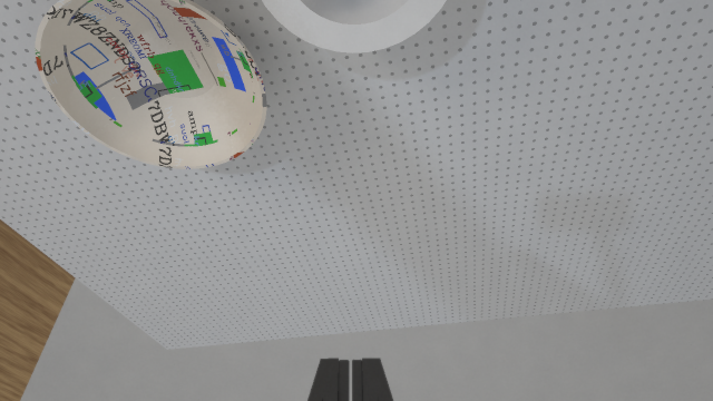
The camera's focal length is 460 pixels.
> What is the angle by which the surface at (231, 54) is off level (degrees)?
about 38°
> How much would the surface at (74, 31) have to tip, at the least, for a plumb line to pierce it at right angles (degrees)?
about 45°
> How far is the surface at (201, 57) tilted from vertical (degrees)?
about 90°
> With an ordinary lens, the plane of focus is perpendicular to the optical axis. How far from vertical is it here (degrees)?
about 41°
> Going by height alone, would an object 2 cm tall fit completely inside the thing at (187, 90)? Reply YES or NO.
YES
